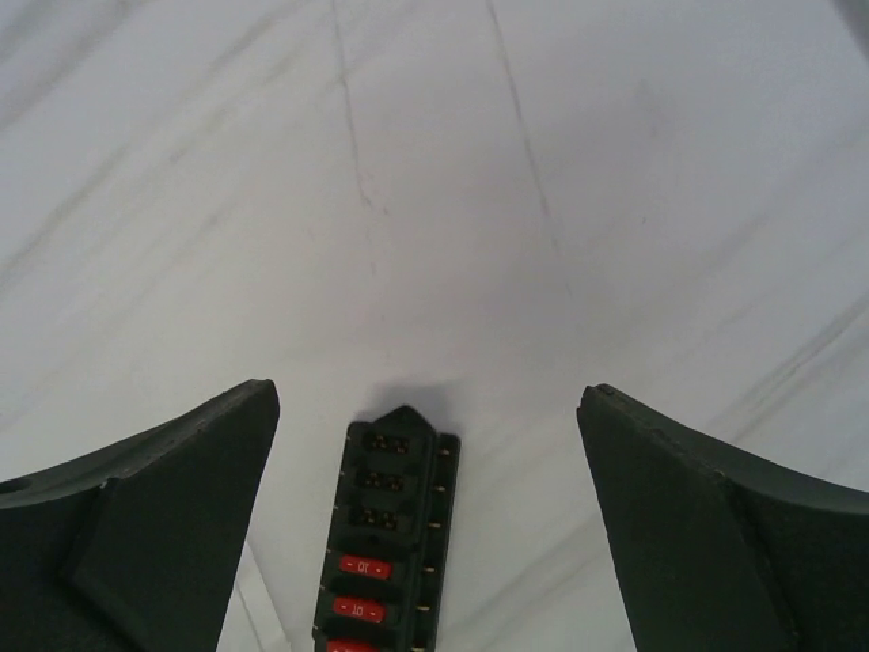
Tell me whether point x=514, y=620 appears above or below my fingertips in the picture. below
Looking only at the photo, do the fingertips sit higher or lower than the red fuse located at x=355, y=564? higher
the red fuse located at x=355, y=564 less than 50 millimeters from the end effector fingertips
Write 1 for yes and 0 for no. 0
